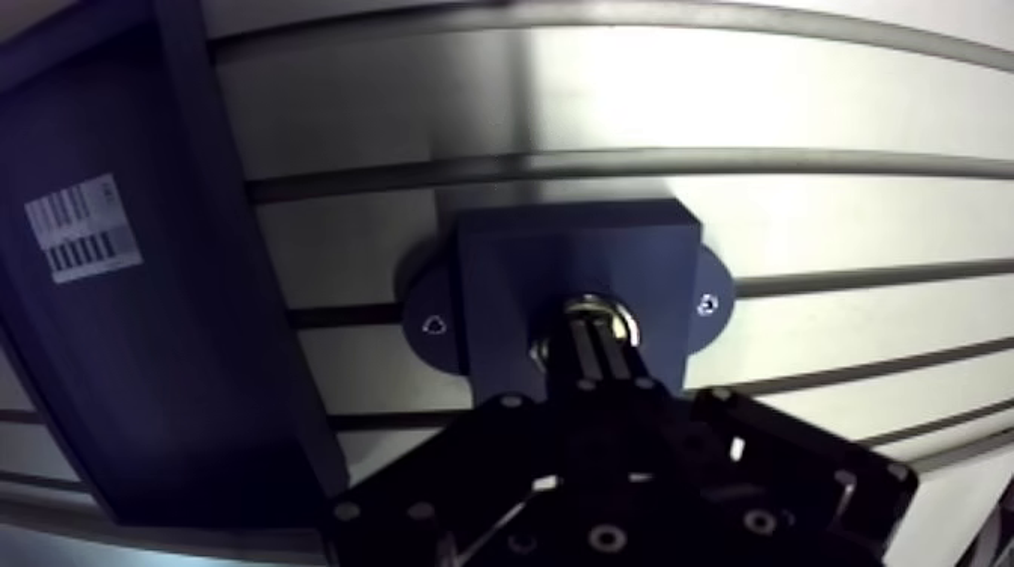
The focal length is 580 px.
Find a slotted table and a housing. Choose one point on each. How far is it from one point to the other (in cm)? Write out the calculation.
Slotted table: pixel (844, 119), depth ~ 17.4 cm
Housing: pixel (527, 272), depth ~ 17.2 cm
Gap in the image plane ~ 13.0 cm
Depth gap = 17.4 - 17.2 = 0.2 cm
Distance = sqrt(gap in the image plane**2 + depth gap**2) = sqrt(13.0**2 + 0.2**2) = 13.0 cm
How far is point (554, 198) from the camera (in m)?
0.187
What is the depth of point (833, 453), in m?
0.104
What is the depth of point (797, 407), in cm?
23.4
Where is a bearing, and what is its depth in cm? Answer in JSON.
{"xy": [623, 323], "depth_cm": 17.1}
